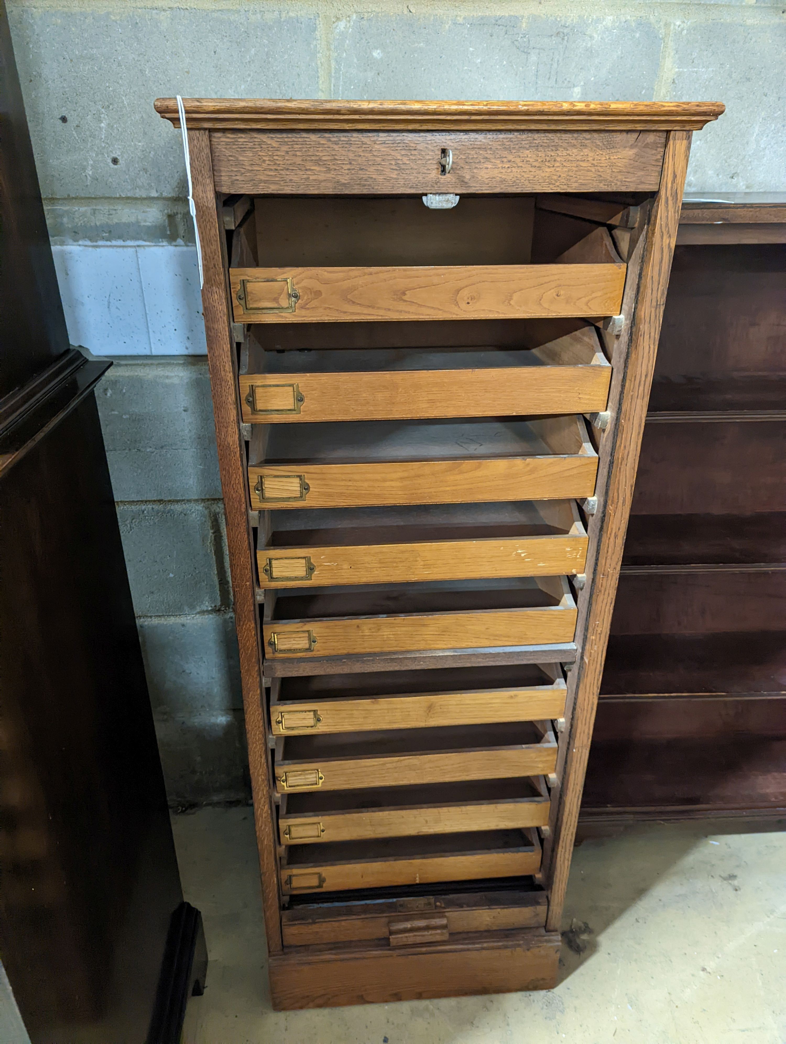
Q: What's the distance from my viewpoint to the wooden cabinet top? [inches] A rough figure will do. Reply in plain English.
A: It's 32 inches away.
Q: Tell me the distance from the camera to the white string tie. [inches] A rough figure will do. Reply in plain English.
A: About 33 inches from the camera.
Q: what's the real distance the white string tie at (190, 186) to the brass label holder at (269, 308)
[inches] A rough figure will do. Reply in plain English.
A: My estimate is 5 inches.
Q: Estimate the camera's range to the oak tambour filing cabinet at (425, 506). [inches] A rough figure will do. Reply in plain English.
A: Somewhere near 45 inches.
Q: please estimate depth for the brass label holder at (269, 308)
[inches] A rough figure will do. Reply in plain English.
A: About 35 inches.
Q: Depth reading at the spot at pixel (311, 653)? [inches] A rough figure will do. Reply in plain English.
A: About 42 inches.
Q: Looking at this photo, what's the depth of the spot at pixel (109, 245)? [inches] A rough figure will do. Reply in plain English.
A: About 48 inches from the camera.
